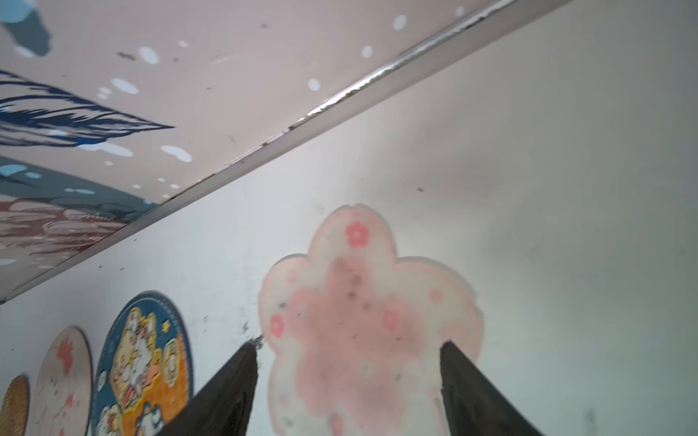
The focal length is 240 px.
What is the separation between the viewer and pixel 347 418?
0.493 ft

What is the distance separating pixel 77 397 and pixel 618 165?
546 mm

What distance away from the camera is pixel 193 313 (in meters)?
0.234

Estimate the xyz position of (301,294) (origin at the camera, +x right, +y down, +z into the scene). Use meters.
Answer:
(-0.034, 0.055, 0.182)

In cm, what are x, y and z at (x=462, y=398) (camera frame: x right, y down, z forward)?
(3.6, 5.3, 7.6)

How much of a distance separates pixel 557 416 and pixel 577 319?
0.040 metres

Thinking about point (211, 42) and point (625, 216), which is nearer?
point (625, 216)

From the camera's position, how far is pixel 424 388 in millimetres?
134

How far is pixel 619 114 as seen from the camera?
0.118 meters

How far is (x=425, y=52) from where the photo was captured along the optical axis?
188 mm

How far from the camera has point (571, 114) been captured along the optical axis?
12.7 centimetres

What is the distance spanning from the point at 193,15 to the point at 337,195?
0.461 feet

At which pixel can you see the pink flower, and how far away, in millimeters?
(348, 344), 159 millimeters

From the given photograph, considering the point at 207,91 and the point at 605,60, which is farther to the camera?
the point at 207,91

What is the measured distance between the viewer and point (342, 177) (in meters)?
0.185

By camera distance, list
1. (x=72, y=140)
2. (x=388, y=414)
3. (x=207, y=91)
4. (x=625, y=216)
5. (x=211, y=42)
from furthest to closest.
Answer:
(x=72, y=140) → (x=207, y=91) → (x=211, y=42) → (x=388, y=414) → (x=625, y=216)

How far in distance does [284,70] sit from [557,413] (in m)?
0.254

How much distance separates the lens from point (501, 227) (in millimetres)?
132
